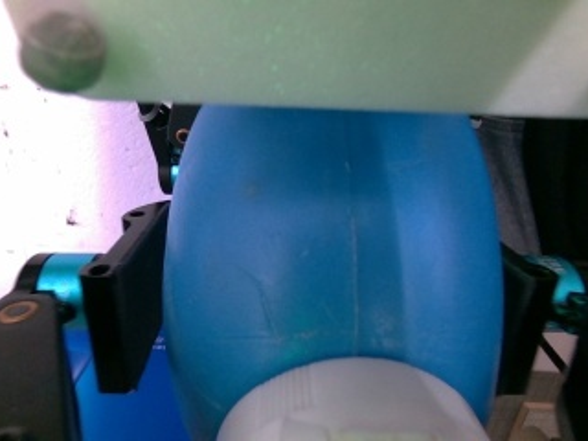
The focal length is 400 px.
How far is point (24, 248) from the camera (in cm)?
31.2
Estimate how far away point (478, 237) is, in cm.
6.3
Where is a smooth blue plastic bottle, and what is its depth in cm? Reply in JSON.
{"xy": [335, 261], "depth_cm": 5.8}
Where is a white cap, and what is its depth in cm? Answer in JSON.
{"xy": [353, 399], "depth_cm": 5.0}
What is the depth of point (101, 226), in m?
0.308
